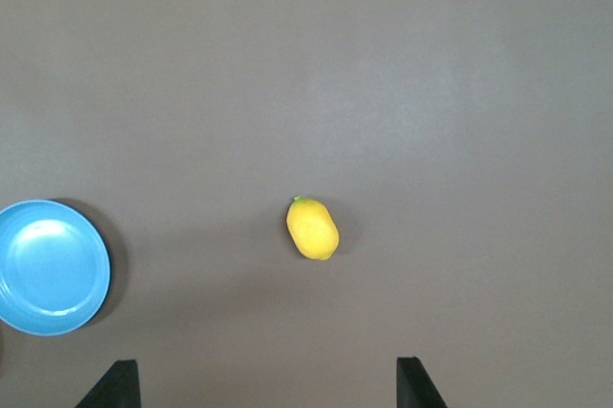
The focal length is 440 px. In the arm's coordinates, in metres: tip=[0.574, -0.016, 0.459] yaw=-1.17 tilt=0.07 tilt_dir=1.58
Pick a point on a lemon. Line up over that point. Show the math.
Lemon: pixel (311, 226)
Going straight down, the gripper lands at: (306, 223)
Offset right in the picture ≈ 0.006 m
Offset up in the picture ≈ -0.005 m
Picture right, in the arm's axes = (cos(yaw), sin(yaw)) = (cos(-1.17), sin(-1.17)) = (0.390, -0.921)
Picture up, in the arm's axes = (-sin(yaw), cos(yaw)) = (0.921, 0.390)
Move = offset right × picture right + offset up × picture up = 0.006 × (0.390, -0.921) + (-0.005) × (0.921, 0.390) = (-0.002, -0.007) m
Goal = tip + move = (0.574, -0.016) + (-0.002, -0.007) = (0.572, -0.023) m
Distance to move = √((-0.002)² + (-0.007)²) = 0.007 m
Lined up to begin with (within 0.02 m)? 0.007 < 0.02, so yes
